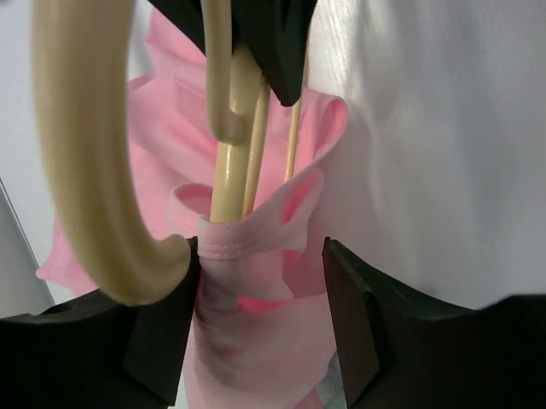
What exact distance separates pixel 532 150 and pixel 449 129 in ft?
0.199

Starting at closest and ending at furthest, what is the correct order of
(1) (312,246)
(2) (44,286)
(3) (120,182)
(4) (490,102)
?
1. (3) (120,182)
2. (4) (490,102)
3. (1) (312,246)
4. (2) (44,286)

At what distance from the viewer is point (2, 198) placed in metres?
0.531

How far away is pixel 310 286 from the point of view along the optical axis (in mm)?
330

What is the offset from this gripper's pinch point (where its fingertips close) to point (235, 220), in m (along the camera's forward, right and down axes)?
(-0.031, -0.008, -0.013)

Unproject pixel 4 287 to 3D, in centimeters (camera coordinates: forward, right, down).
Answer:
(53.3, -43.7, 13.3)

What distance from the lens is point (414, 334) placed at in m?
0.053

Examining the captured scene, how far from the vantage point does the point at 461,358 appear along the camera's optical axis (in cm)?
4.5

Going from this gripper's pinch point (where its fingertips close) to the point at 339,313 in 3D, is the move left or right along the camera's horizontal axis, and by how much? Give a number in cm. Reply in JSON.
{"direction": "right", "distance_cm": 2.9}

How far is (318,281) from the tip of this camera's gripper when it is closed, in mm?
201

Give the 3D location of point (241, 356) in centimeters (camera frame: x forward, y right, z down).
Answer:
(13.5, -1.4, 6.1)

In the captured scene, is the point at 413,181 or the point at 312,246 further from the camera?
the point at 312,246

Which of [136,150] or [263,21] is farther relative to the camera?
[136,150]

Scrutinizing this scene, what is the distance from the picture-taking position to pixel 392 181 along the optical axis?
0.293m

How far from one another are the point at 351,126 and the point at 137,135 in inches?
8.14

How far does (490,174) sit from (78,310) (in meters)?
0.291

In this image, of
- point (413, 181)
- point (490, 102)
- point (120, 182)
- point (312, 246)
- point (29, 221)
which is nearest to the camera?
point (120, 182)

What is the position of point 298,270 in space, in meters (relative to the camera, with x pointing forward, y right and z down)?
(0.332, 0.022, 0.065)

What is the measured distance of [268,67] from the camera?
11.1 centimetres

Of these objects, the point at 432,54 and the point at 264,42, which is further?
the point at 432,54

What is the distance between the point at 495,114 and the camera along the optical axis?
0.253 meters

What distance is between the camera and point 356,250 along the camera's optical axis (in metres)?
0.322

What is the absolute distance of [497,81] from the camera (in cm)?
24.7

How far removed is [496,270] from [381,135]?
0.150m

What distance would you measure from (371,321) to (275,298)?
68 mm

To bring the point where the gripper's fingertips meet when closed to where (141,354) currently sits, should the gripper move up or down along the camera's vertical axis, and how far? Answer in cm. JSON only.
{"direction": "down", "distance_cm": 2.0}

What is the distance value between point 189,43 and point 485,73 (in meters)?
0.251
